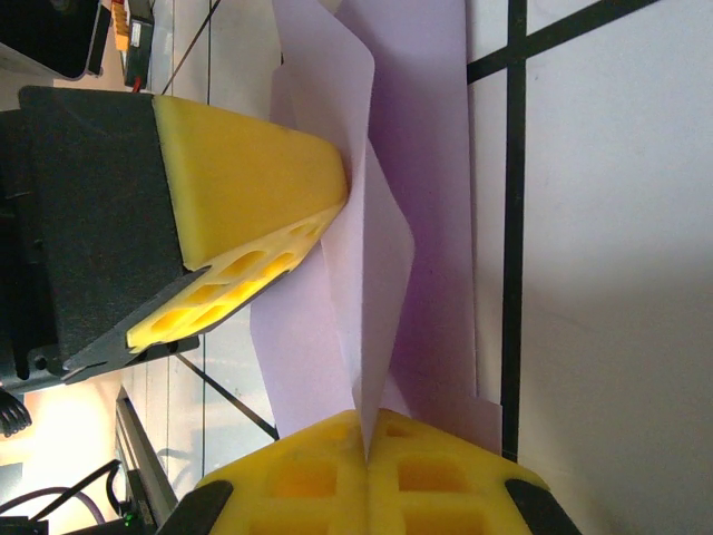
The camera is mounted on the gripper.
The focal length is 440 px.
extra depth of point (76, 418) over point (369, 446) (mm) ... 545
